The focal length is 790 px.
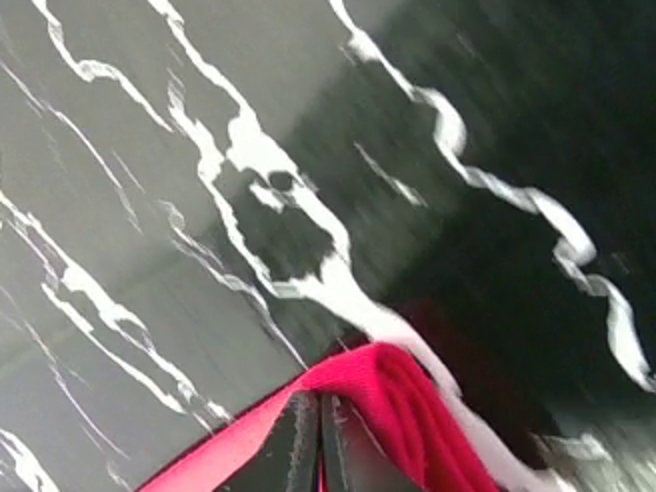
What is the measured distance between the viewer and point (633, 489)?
123 mm

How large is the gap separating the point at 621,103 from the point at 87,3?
9.5 cm

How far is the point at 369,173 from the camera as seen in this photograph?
12.6cm

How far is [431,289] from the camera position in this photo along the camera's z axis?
0.422 feet

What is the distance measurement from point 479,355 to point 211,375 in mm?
65

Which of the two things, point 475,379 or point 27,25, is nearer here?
point 475,379

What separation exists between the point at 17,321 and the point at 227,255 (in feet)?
0.272

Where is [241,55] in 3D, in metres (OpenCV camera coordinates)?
(-0.014, -0.031, 0.131)

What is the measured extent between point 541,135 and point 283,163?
4.5cm

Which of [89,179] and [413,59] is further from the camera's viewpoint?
[89,179]

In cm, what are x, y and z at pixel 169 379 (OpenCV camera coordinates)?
(-3.6, 3.1, 17.8)

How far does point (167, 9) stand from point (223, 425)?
0.089m

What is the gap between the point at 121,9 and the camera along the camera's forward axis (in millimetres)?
140

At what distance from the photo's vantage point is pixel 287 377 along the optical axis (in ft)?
0.513

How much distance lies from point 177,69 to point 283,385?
6.4 cm

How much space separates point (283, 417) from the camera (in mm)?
128

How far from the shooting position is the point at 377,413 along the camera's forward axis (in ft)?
0.429

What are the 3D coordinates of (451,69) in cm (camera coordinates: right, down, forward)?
(1.7, -2.5, 11.2)

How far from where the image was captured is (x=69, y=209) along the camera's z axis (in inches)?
6.76

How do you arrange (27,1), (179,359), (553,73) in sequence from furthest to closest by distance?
1. (179,359)
2. (27,1)
3. (553,73)

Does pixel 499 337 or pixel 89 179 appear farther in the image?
pixel 89 179

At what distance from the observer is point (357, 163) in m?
0.126

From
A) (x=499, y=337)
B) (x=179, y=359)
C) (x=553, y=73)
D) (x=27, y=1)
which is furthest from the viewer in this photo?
(x=179, y=359)
